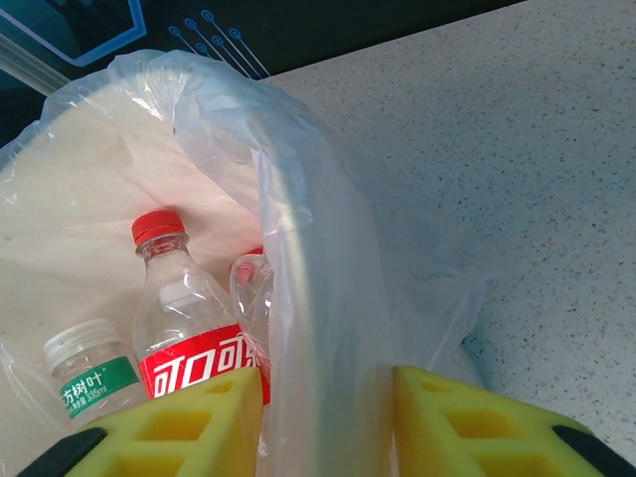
1. If the gripper moved left, as seen from its wrist camera, would that carry it toward the green-label bottle at (90,382)?
Yes
2. When the red-label bottle at (190,339) is spotted before the green-label bottle at (90,382) during a straight side-to-side glance across the photo, toward which side, left or right, is the glance moving?
Left
3. Within the frame, could more equal-width items be lined up side by side to the right of the red-label bottle at (190,339) than to its left?
Yes
